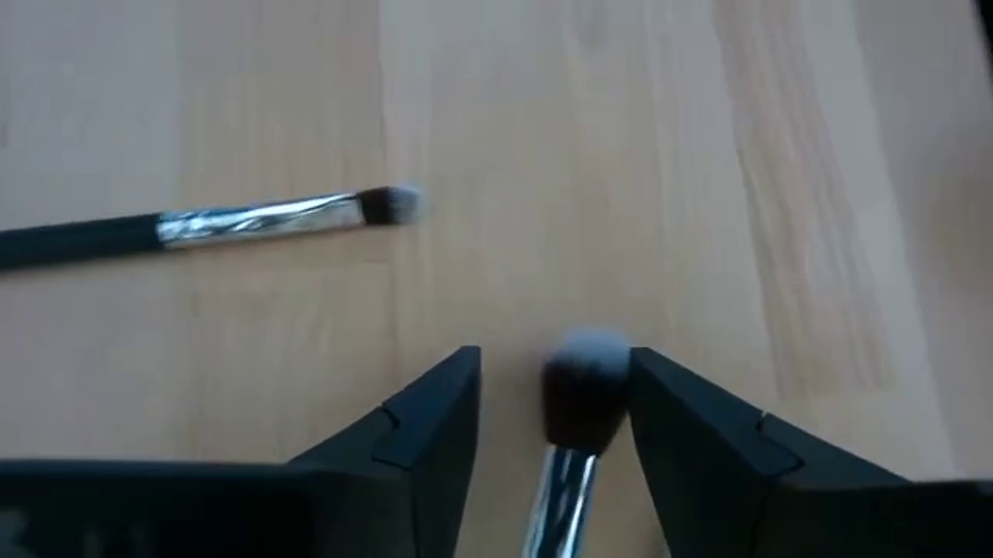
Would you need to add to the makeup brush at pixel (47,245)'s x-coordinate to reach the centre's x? yes
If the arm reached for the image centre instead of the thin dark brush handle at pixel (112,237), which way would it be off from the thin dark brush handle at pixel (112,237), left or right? right
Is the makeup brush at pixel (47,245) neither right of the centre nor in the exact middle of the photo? yes
